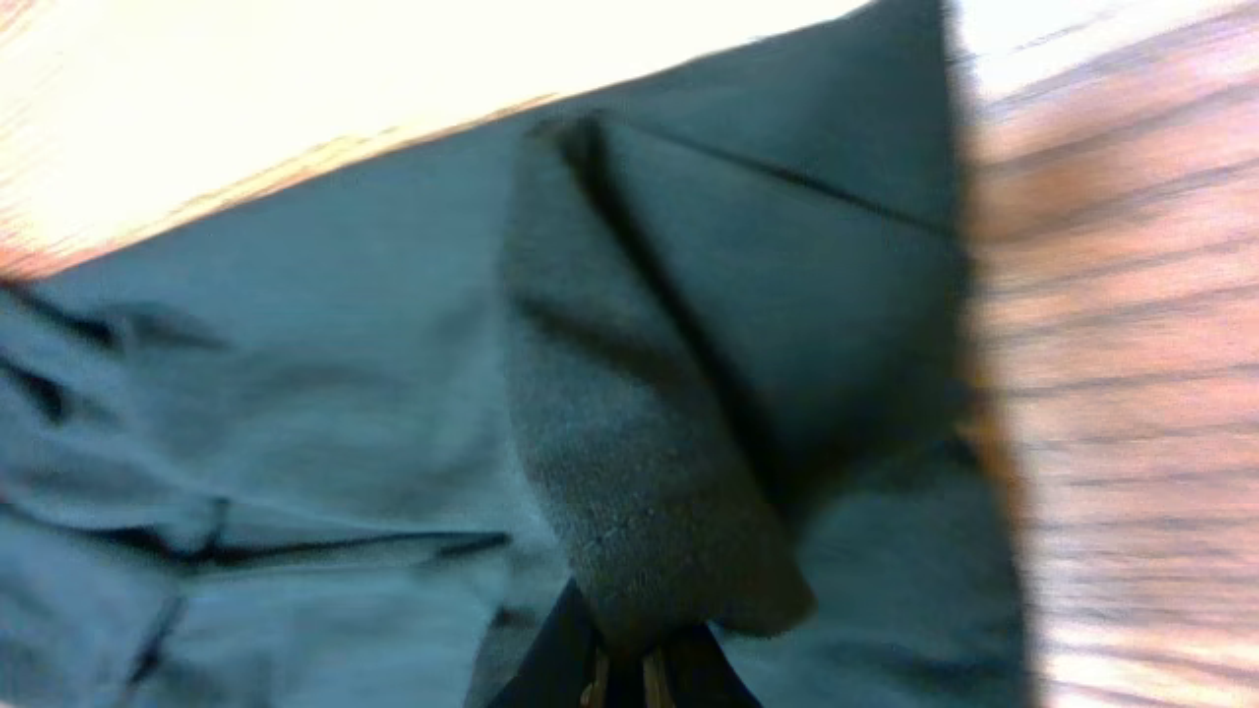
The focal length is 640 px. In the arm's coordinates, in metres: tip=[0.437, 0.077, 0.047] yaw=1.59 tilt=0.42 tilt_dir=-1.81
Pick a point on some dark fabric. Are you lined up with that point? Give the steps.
Dark fabric: pixel (547, 354)
Where the gripper would land: (718, 442)
Error right in the picture ≈ -0.031 m
Error up in the picture ≈ 0.023 m
Picture right, in the arm's axes = (cos(yaw), sin(yaw)) = (cos(1.59), sin(1.59)) = (-0.019, 1.000)
Picture up, in the arm's axes = (-sin(yaw), cos(yaw)) = (-1.000, -0.019)
Move = error right × picture right + error up × picture up = -0.031 × (-0.019, 1.000) + 0.023 × (-1.000, -0.019) = (-0.022, -0.031) m
Target = tip + move = (0.437, 0.077) + (-0.022, -0.031) = (0.415, 0.046) m
Distance to move = √((-0.022)² + (-0.031)²) = 0.038 m
Lined up (within 0.02 m)? 0.038 ≥ 0.02, so no
